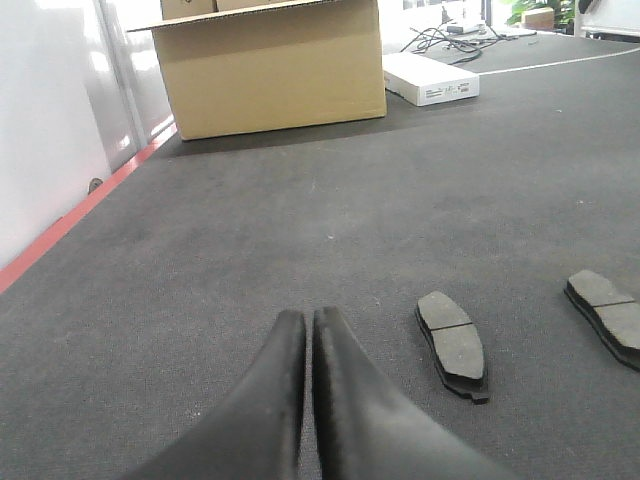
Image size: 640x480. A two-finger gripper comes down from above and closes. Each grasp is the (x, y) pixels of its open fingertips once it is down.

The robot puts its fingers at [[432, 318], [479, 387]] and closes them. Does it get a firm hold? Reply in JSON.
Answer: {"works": false, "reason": "too_narrow"}

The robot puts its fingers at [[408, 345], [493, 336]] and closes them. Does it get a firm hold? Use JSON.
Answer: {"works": true}

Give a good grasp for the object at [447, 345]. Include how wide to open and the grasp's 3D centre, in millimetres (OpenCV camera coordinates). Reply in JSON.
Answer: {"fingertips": [[413, 345], [488, 336]], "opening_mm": 56, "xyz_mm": [107, 93, 372]}

